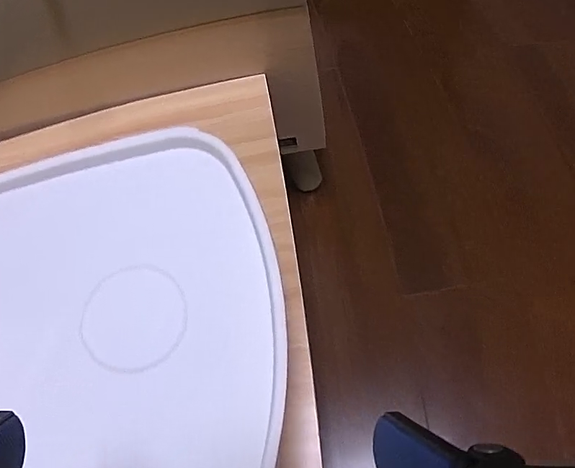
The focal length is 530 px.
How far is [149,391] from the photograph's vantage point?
242 millimetres

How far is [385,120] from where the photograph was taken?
725 mm

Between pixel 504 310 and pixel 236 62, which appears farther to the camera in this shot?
pixel 504 310

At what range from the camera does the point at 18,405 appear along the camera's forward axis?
0.24m

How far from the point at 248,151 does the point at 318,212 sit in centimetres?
22.6

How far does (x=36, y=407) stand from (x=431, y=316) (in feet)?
1.41

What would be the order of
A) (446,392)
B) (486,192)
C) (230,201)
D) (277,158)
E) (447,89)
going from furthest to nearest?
(447,89), (486,192), (446,392), (277,158), (230,201)

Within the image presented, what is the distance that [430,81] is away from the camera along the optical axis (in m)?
0.76

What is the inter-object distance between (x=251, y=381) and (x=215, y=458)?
0.04 m

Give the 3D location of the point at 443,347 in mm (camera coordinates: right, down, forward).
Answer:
(167, 116, 546)

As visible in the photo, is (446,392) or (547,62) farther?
(547,62)

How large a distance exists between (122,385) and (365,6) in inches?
32.20

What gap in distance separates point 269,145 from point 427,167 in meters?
0.30

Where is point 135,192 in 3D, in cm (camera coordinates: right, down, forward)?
(-8.6, -2.5, 30.1)

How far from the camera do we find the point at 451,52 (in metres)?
0.79

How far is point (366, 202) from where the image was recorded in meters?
0.66

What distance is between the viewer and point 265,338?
0.819 ft

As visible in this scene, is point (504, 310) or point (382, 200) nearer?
point (504, 310)

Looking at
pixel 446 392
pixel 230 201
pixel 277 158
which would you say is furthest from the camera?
pixel 446 392

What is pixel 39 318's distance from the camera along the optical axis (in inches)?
10.55

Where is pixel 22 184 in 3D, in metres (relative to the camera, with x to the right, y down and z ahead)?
(-0.169, -0.035, 0.318)

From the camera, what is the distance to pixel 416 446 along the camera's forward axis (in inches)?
4.23

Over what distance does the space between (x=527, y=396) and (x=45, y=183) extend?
1.606 feet
